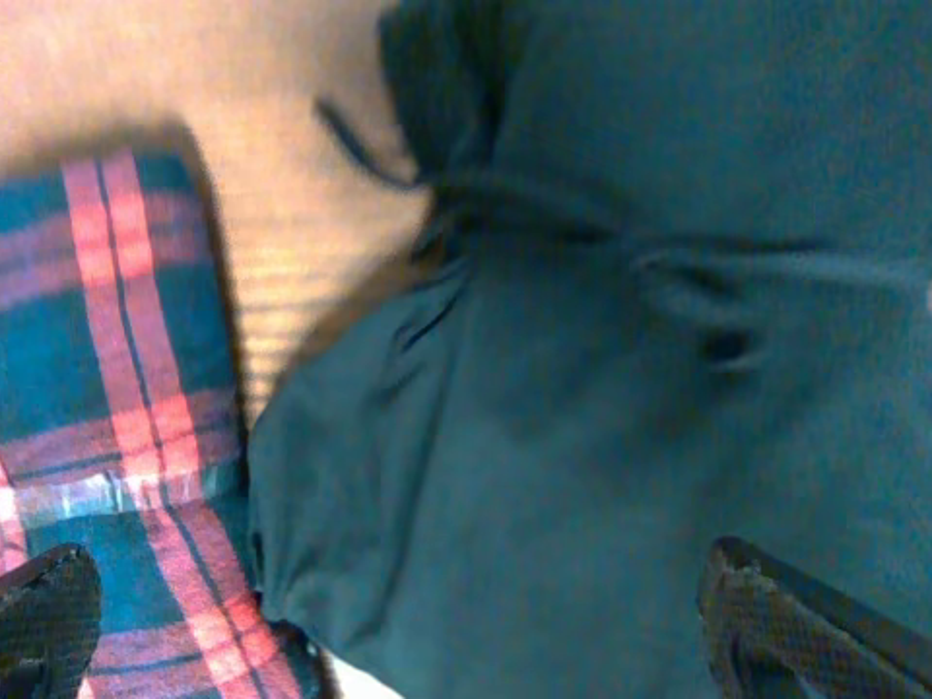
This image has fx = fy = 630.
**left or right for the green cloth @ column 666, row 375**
right

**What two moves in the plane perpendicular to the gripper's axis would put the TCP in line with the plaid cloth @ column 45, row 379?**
13cm left, then 4cm down

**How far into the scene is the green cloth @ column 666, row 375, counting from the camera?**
20cm

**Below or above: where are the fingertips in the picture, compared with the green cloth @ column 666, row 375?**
below

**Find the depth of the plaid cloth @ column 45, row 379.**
23cm

